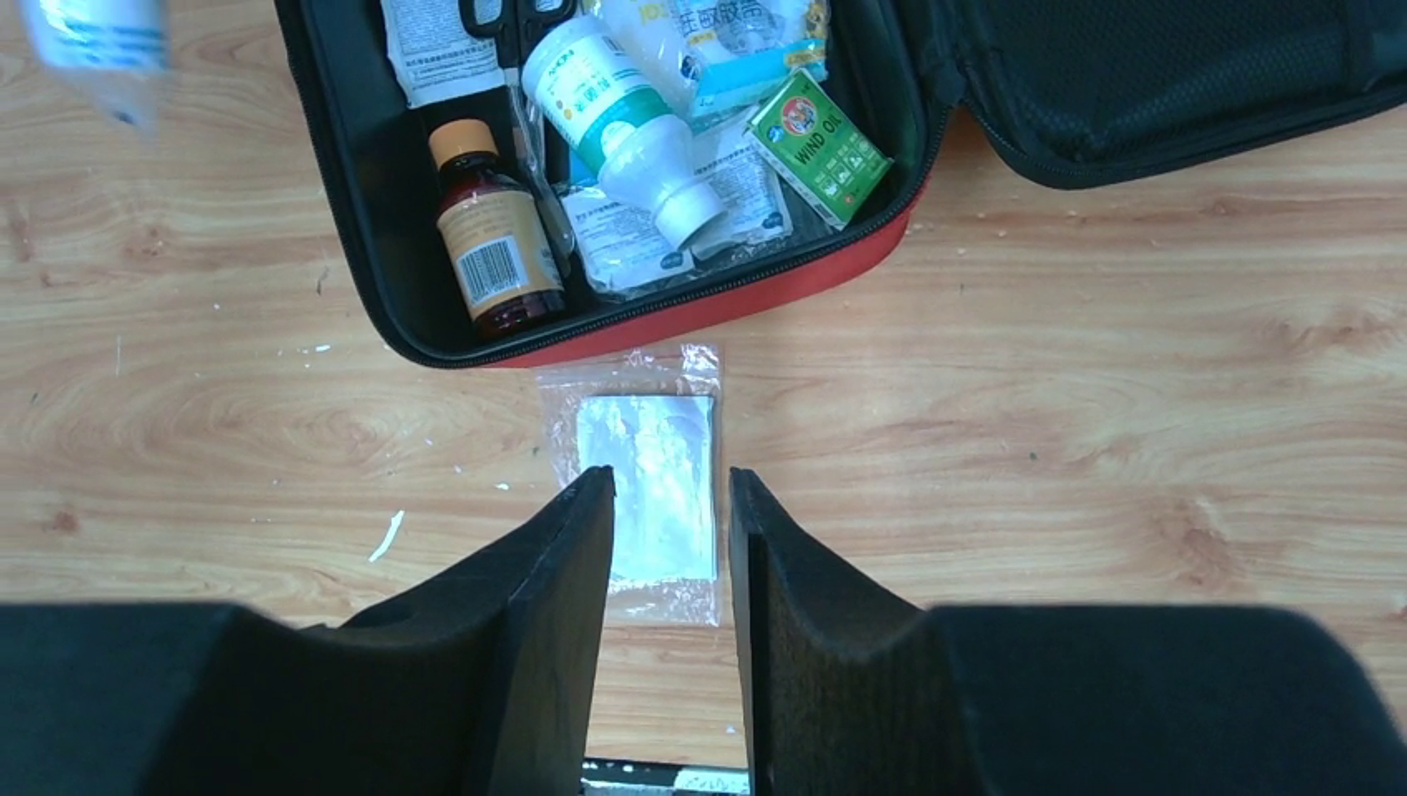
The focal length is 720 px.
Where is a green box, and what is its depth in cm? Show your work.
Pixel: (813, 146)
Edges: (768, 99), (867, 198)
Apparent size = √((867 - 768)² + (198 - 99)²) = 140 px
Actual size ≈ 5.8 cm
Depth = focal length · actual size / apparent size = 720 · 5.8 / 140 = 29.8 cm
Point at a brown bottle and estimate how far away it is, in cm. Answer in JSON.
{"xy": [495, 249], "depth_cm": 30.6}
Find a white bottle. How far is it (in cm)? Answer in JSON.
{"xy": [623, 108], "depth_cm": 28.7}
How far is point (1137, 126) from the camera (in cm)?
24.3
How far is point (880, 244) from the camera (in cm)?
27.6
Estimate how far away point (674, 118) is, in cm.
29.4
